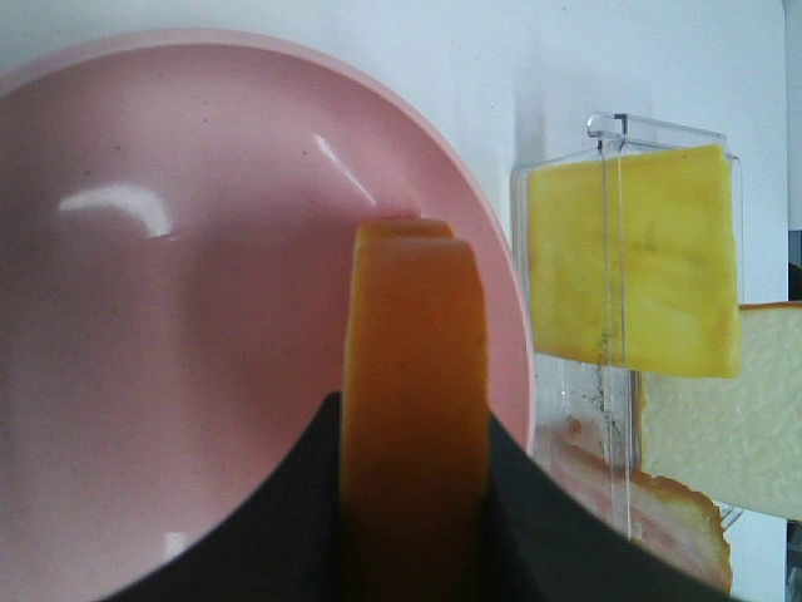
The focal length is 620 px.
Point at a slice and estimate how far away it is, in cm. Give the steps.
Pixel: (416, 413)
Endpoints: (343, 411), (488, 415)
Size in pixels = √((488 - 343)² + (415 - 411)²) = 145 px
Real size ≈ 2.0 cm
Depth = focal length · real size / size in pixels = 620 · 2.0 / 145 = 8.6 cm
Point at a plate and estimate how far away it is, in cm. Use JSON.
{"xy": [193, 174], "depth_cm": 16.0}
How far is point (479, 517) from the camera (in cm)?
8.2
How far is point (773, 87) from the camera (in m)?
0.516
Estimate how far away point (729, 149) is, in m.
0.449
